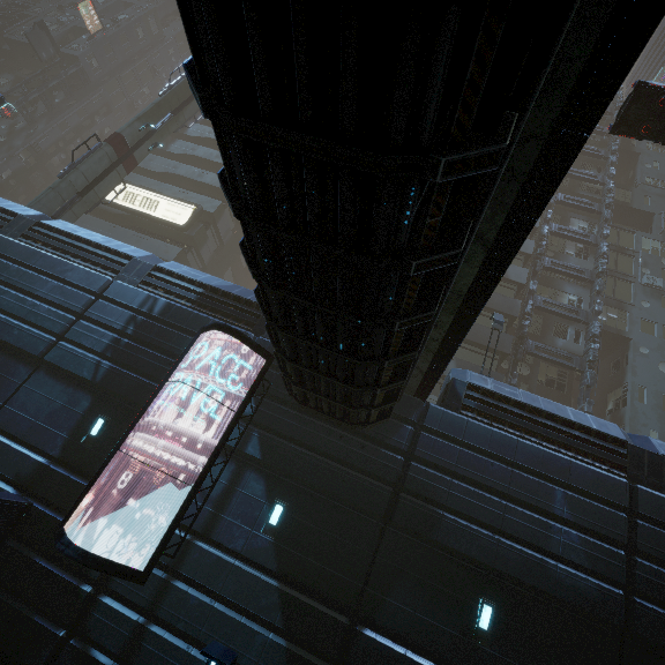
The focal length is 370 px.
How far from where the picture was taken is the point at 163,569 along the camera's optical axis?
30.5 feet

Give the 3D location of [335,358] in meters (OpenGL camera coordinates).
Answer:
(0.06, -0.53, -7.42)

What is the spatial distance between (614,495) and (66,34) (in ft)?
234

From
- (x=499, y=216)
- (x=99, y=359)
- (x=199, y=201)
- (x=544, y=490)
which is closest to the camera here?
(x=499, y=216)

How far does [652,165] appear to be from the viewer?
37.0 m

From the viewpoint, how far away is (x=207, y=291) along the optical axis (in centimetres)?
1412

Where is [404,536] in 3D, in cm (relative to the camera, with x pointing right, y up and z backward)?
(192, -541, -963)

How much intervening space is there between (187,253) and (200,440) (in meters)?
24.3

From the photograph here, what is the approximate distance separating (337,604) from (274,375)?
6.34m

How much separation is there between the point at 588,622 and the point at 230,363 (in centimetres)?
1174

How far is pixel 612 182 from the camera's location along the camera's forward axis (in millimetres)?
35666

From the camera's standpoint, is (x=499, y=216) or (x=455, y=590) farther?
(x=455, y=590)

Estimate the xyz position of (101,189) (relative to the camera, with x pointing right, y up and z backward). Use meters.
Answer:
(-14.03, 8.63, -22.89)

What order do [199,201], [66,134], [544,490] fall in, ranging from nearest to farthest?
1. [544,490]
2. [199,201]
3. [66,134]

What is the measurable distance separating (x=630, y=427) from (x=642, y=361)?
17.9 ft

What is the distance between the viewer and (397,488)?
34.2ft

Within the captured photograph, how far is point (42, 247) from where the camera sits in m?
15.2

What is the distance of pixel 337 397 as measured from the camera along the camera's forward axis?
8.98m

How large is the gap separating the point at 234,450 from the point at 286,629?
14.8 feet

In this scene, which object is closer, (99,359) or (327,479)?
(327,479)

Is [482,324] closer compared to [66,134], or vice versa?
[482,324]

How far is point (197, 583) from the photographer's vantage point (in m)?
8.99

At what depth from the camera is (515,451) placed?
10.5 m
